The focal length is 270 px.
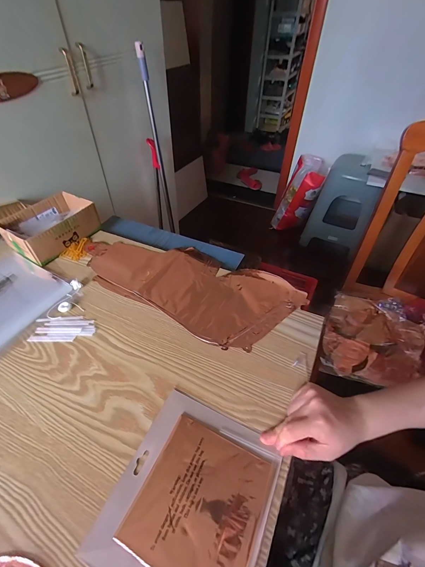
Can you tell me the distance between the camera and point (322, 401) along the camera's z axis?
32.8 centimetres

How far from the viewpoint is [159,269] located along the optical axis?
0.56m

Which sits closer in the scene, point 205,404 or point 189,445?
point 189,445

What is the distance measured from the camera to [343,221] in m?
2.04

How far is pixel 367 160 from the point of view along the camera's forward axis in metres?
1.82

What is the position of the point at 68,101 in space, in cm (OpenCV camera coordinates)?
(-43.0, -53.9, 77.2)

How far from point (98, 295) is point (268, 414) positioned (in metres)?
0.37

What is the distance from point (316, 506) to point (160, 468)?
0.26 m

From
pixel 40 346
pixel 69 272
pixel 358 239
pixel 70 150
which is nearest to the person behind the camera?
pixel 40 346

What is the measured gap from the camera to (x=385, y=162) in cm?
176.0

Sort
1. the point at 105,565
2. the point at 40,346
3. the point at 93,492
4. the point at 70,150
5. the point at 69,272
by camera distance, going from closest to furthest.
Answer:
the point at 105,565, the point at 93,492, the point at 40,346, the point at 69,272, the point at 70,150

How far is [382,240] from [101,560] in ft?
6.72

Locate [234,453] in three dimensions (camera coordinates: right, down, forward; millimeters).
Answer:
(26, 213, 330)

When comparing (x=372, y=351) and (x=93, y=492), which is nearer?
(x=93, y=492)

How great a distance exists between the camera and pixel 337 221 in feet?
6.76

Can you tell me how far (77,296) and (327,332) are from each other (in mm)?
742

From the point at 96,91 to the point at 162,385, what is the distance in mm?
950

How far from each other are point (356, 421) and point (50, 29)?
1.10 m

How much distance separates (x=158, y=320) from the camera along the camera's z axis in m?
0.48

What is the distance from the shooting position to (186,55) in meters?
2.16

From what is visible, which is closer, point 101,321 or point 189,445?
point 189,445

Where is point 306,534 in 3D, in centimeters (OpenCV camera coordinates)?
(13.4, 36.3, 38.9)

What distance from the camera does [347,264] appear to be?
2.12 metres
